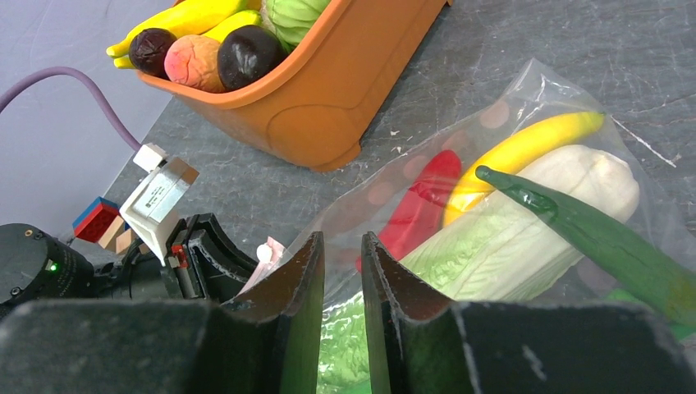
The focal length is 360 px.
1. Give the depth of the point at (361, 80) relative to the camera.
363 millimetres
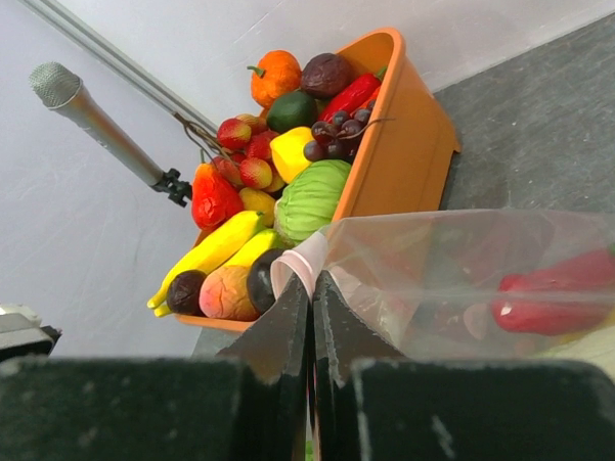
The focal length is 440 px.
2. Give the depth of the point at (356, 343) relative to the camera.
85 millimetres
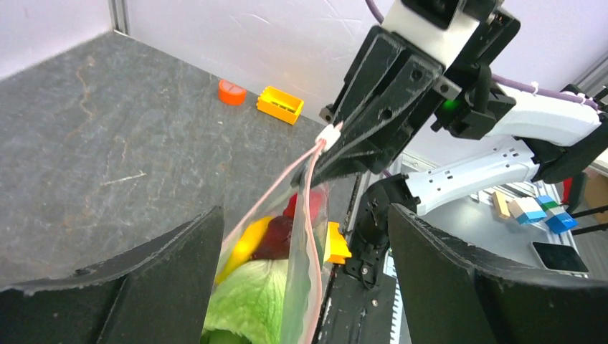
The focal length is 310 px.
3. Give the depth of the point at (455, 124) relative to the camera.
326 millimetres
